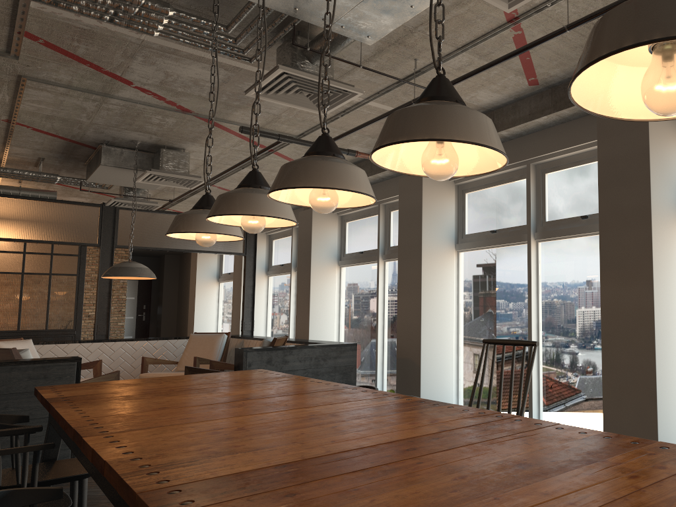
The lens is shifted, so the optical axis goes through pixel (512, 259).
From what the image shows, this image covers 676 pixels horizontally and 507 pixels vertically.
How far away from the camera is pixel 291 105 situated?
163 inches

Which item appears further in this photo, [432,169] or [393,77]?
[393,77]

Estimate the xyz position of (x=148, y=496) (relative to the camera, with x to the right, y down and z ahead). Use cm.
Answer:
(-75, 49, 113)

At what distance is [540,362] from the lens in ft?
17.4

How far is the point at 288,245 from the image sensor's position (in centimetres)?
975

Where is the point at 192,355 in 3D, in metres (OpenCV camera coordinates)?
(-4.20, 1.27, 7.22)

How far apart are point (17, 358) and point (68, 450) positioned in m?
0.89

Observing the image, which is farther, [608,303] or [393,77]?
[608,303]

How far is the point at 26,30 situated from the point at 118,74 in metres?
0.73

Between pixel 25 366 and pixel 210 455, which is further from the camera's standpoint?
pixel 25 366

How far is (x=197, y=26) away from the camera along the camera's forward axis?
3369 mm

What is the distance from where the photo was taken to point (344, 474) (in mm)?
1272

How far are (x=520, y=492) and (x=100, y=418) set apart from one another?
1.72 metres

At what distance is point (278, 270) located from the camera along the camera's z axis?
32.4ft

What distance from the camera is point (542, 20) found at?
12.1 feet

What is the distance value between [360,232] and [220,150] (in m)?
2.11

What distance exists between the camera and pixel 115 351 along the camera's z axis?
285 inches

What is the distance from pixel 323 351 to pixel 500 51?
348cm

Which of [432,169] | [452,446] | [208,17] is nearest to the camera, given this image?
[432,169]

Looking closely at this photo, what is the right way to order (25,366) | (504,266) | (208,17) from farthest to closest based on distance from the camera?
(504,266)
(25,366)
(208,17)

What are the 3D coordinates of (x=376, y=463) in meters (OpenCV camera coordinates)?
(-0.34, 0.51, 1.36)

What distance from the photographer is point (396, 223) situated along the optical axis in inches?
288

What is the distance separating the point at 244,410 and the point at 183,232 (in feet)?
3.57
